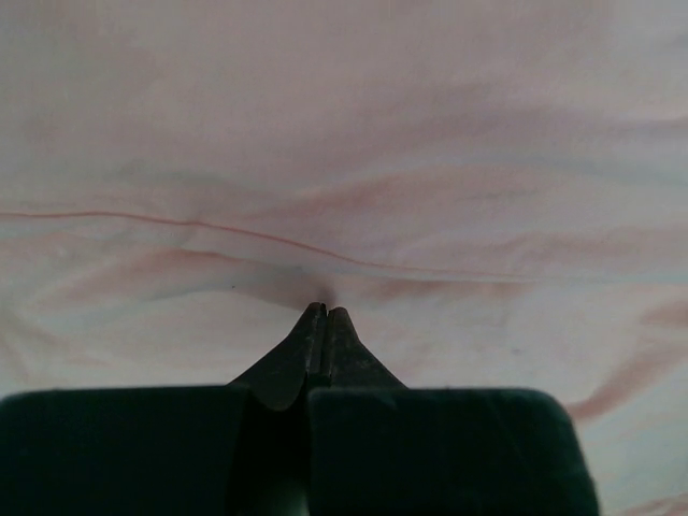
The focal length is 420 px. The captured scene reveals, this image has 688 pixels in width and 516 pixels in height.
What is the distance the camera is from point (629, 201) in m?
0.14

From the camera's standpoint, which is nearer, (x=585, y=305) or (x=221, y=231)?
(x=221, y=231)

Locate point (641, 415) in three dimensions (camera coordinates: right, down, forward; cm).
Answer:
(14.7, 7.6, 20.8)

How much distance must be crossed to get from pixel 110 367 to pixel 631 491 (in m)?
0.30

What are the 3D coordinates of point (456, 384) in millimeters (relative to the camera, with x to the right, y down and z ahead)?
(49, 54, 188)

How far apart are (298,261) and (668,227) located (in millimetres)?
129

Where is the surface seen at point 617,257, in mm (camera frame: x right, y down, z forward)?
(97, -2, 149)

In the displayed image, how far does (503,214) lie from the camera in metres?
0.14

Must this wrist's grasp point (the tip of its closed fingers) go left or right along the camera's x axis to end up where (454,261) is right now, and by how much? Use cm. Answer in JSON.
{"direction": "right", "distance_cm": 4.3}

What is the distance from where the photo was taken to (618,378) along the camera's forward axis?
19.0 centimetres

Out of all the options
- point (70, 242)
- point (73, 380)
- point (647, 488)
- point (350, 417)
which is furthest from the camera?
point (647, 488)

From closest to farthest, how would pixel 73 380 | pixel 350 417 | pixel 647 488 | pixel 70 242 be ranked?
pixel 350 417 → pixel 70 242 → pixel 73 380 → pixel 647 488

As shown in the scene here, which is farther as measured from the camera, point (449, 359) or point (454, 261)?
point (449, 359)

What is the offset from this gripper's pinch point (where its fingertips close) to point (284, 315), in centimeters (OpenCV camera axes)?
(-1.7, 0.3, 0.6)

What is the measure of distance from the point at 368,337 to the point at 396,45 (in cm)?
10.2

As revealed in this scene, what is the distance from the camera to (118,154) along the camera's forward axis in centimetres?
11.8

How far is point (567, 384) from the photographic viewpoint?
0.19 metres

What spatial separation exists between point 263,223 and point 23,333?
0.319ft

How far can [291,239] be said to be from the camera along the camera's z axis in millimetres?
138

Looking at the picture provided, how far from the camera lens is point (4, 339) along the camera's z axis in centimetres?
14.8

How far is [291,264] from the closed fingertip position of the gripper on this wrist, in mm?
21

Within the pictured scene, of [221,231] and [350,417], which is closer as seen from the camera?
[350,417]

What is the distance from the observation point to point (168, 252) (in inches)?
5.39

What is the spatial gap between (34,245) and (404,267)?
0.393ft

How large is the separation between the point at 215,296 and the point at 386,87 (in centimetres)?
8.9

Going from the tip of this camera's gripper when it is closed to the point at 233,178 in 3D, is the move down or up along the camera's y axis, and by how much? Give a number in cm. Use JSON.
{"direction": "up", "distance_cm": 4.2}

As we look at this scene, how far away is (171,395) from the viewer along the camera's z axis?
0.03 metres
